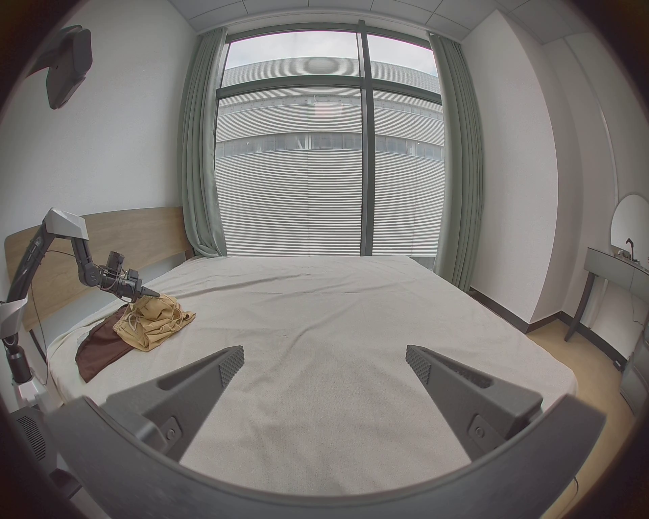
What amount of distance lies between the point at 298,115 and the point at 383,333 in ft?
5.681

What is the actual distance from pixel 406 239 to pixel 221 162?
1825 millimetres

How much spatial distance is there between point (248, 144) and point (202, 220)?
2.563ft

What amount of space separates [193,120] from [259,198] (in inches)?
37.96

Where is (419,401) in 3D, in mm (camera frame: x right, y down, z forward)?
(208, 309, 285)

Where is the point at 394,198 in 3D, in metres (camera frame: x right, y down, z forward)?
(0.611, -0.529, 1.414)

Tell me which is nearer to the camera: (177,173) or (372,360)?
(372,360)

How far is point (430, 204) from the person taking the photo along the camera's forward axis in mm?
1419

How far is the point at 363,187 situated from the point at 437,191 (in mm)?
707

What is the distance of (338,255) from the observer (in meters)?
1.616

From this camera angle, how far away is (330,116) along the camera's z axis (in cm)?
129.0

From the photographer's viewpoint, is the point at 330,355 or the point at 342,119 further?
the point at 342,119

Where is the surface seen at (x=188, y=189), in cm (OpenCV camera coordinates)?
(-113.9, -59.1, 118.5)

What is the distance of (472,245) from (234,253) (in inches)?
90.66

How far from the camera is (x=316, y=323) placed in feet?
1.941

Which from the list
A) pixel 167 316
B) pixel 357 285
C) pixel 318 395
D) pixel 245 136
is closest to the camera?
pixel 318 395

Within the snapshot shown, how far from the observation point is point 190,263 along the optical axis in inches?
47.10

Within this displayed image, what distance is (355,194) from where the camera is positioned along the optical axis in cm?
149.7

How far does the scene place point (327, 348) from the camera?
47.5 centimetres

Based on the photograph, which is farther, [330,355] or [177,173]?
[177,173]

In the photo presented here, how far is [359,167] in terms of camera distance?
4.720 ft

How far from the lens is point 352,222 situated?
156.1 cm

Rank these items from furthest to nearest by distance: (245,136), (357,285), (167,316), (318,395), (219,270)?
(245,136), (219,270), (357,285), (167,316), (318,395)
